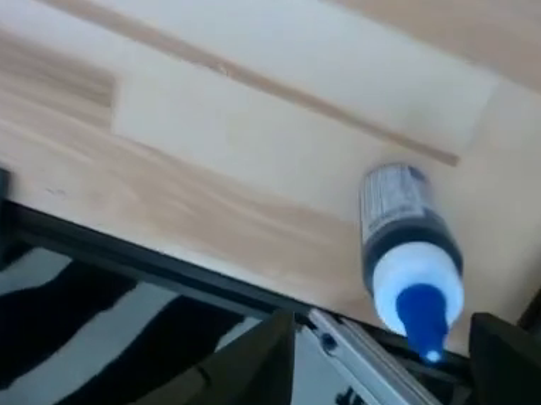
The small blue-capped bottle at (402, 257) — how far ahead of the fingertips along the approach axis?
The small blue-capped bottle at (402, 257) is 4.7 cm ahead.
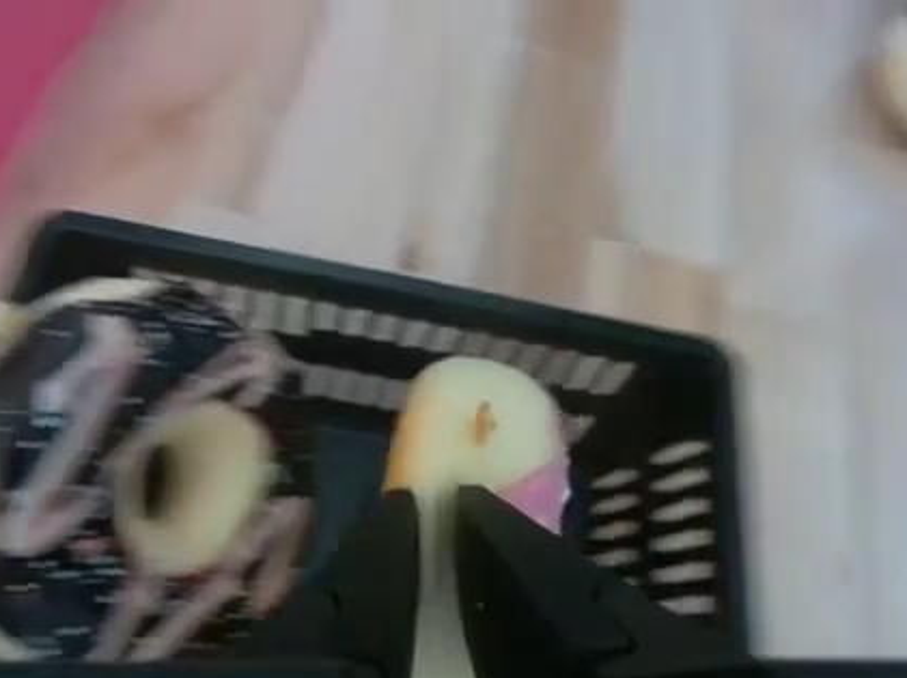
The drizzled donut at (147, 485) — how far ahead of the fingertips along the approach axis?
The drizzled donut at (147, 485) is 1.6 cm ahead.
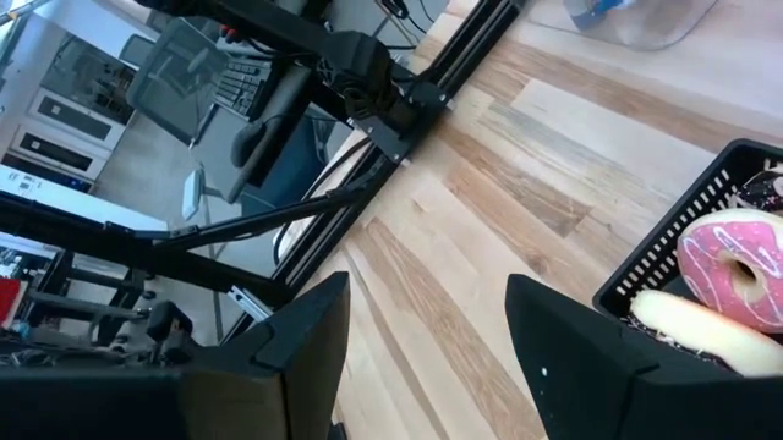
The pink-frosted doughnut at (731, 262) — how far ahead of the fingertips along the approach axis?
The pink-frosted doughnut at (731, 262) is 13.9 cm ahead.
